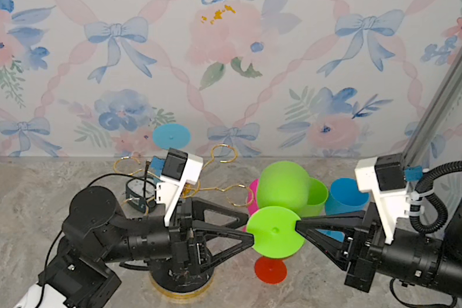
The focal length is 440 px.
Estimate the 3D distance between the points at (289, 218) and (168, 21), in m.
0.608
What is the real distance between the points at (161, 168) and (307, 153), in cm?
82.7
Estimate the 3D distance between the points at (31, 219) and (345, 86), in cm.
85.4
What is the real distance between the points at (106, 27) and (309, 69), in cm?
48.6
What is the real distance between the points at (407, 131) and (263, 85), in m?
0.443
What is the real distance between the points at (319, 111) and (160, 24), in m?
0.478
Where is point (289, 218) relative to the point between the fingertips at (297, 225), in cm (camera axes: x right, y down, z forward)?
-1.1, -0.9, -0.3
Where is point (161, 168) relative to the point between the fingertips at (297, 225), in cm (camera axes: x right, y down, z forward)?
-17.1, -7.1, -1.3
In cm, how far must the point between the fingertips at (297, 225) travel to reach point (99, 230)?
24.7
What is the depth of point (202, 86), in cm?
109.3
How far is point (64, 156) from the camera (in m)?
1.268
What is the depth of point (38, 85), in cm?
107.8
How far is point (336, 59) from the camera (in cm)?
103.6
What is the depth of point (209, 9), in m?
0.942
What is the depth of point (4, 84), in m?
1.077
